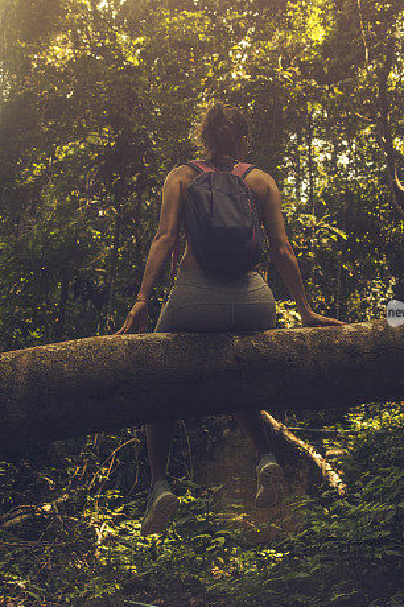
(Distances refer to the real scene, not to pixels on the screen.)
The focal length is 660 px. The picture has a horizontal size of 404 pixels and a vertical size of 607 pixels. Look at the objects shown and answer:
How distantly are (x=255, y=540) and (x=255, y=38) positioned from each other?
856cm

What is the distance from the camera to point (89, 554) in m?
6.48

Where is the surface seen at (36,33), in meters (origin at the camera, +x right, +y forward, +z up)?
(-2.76, 11.40, 4.52)

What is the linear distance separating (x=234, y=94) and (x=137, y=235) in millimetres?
2998

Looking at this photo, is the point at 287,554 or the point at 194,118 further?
the point at 194,118

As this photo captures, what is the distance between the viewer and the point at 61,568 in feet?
20.5

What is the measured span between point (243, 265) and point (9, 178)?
1538 centimetres

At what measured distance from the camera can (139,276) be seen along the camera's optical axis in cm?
1006

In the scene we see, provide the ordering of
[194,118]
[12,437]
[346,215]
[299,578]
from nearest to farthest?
[12,437] → [299,578] → [194,118] → [346,215]

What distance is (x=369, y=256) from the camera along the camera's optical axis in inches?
593

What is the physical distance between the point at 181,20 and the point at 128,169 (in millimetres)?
2357

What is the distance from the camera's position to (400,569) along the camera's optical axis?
4.44 metres

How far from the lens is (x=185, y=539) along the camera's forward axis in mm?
6436

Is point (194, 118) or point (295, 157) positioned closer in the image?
point (194, 118)

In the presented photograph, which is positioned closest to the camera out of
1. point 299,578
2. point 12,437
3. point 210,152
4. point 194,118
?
point 12,437

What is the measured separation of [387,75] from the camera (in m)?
12.8

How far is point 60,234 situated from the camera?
10204mm

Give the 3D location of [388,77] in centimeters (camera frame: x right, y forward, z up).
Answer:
(387, 1363, 469)

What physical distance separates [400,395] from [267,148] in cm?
870

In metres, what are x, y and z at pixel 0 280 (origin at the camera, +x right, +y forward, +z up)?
(-2.73, 9.26, 0.31)

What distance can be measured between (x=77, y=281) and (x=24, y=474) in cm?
319

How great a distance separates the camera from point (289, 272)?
12.7 feet
